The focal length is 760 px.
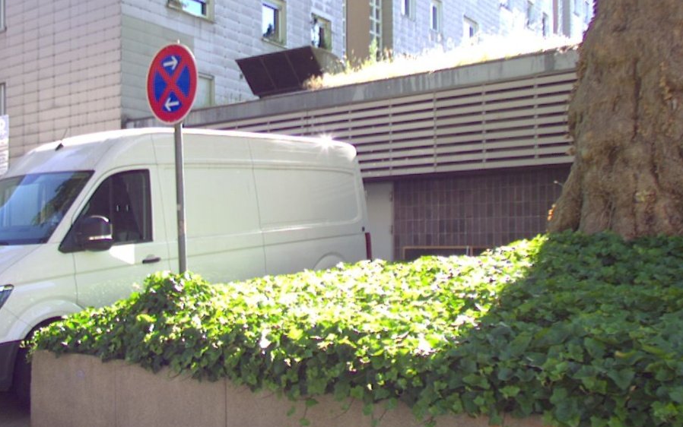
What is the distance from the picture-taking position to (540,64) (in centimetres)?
1222

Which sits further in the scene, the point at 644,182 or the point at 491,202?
the point at 491,202

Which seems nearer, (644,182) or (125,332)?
(125,332)

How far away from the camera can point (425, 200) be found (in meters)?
14.1

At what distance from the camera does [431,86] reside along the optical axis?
514 inches

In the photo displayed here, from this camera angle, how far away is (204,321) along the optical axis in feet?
15.9

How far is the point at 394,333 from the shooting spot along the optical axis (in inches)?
169

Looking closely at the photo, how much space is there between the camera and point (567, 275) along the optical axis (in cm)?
579

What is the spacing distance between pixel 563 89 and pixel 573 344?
8.79 metres

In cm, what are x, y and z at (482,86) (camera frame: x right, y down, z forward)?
(217, -196, 1269)

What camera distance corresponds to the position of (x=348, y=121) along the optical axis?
14570mm

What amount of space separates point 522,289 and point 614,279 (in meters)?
0.86

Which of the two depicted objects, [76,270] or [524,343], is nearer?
[524,343]

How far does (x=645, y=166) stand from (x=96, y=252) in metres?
4.75

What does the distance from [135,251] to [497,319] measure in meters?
3.76

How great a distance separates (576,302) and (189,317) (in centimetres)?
242

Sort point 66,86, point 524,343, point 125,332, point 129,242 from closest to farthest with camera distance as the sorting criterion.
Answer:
point 524,343
point 125,332
point 129,242
point 66,86

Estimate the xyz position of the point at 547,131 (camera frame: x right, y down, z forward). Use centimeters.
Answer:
(302, -119, 1221)

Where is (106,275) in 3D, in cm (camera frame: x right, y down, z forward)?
(-214, 55, 668)

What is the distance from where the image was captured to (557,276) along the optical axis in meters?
5.92

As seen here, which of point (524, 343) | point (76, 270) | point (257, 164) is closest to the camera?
point (524, 343)

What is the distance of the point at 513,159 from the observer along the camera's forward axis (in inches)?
490

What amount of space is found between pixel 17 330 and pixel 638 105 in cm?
551
